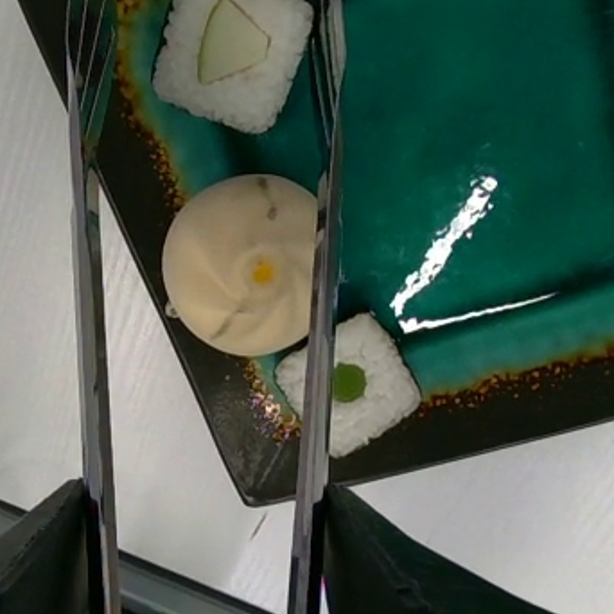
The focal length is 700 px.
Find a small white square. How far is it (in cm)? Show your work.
Position in the image: (246, 97)
Edge pixels: (167, 26), (296, 69)
Size in pixels = sqrt((296 - 167)**2 + (69 - 26)**2) = 136 px
Actual size ~ 3.9 cm
Distance from the camera = focal length * actual size / size in pixels = 700 * 3.9 / 136 = 20.1 cm
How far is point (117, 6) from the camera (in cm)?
21.7
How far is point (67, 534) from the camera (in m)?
0.12
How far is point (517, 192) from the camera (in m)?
0.23
